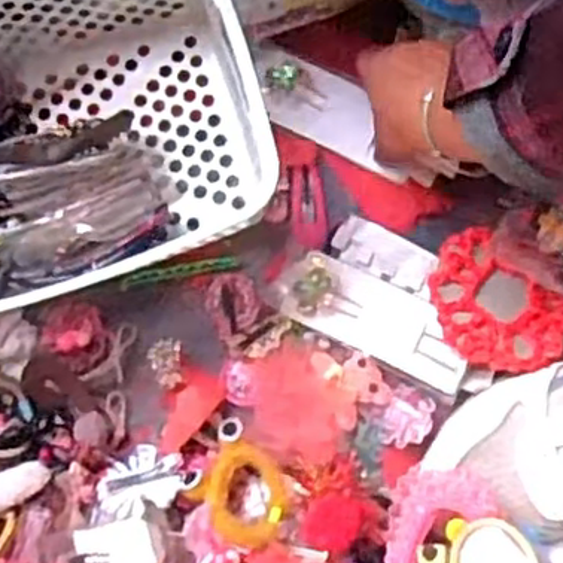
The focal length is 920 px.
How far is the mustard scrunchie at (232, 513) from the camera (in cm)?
53.5
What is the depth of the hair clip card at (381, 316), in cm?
59.0
